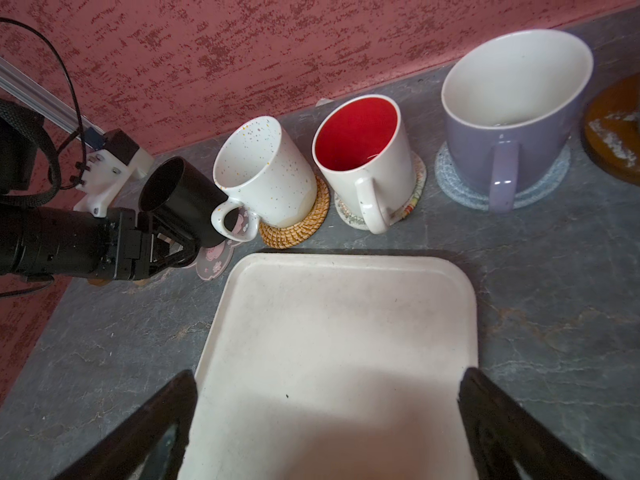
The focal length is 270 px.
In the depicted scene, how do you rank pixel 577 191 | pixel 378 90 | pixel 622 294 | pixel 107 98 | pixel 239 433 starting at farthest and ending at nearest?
pixel 107 98 > pixel 378 90 > pixel 239 433 > pixel 577 191 > pixel 622 294

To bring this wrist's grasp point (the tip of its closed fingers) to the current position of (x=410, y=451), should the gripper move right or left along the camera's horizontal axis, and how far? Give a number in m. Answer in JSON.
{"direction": "right", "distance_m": 0.065}

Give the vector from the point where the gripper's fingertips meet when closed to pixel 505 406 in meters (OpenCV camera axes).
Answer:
(0.050, -0.006, -0.022)

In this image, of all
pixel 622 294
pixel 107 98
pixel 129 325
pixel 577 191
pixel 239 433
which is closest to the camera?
pixel 622 294

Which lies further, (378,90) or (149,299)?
(149,299)

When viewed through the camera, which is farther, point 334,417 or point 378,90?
point 378,90

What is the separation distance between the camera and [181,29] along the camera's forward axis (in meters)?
0.396

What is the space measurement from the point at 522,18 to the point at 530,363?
1.190 feet

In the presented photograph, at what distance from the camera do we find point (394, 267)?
10.15 inches

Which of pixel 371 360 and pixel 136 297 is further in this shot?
pixel 136 297

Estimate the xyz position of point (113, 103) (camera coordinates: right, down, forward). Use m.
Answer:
(-0.430, -0.267, 0.560)

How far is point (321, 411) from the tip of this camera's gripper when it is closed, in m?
0.167

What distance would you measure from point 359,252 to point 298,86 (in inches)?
12.13

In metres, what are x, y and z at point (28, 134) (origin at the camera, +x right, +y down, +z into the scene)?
(-0.222, -0.075, 0.206)

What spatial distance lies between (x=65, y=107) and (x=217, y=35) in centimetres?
45.3

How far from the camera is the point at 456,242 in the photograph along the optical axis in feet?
0.806

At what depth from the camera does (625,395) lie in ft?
0.535

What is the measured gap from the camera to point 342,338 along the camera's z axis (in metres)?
0.254

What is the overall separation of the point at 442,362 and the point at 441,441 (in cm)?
4.8

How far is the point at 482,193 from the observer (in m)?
0.239

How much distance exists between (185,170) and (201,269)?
13.4 cm

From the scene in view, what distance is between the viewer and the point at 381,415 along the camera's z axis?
21.5 centimetres

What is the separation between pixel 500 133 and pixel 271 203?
203 millimetres

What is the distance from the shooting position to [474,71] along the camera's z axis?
21.0 cm

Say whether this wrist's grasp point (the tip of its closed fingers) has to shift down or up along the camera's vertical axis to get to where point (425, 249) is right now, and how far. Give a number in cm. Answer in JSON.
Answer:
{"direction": "up", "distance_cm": 4.0}

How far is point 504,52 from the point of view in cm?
20.1

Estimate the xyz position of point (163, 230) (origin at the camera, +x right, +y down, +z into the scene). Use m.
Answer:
(-0.189, -0.011, 0.328)
